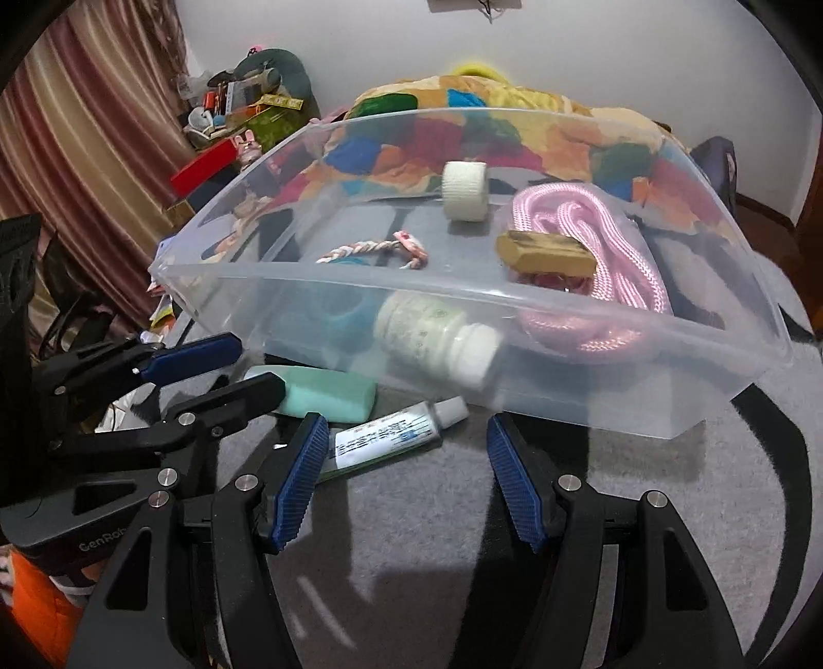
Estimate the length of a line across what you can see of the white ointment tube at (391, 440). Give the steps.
Physical span: about 1.6 cm
Edge pixels: (383, 416), (397, 455)
Span in pixels = sqrt((397 - 383)^2 + (455 - 416)^2) = 41 px
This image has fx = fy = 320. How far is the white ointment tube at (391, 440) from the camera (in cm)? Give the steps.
Distance from the camera = focal length * physical span / span in pixels = 320 * 1.6 / 41 = 12.5 cm
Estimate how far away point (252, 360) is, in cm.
16.8
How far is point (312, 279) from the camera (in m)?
0.084
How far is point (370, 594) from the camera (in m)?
0.091
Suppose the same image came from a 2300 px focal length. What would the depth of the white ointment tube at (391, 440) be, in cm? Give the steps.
Distance from the camera = focal length * physical span / span in pixels = 2300 * 1.6 / 41 = 89.8 cm
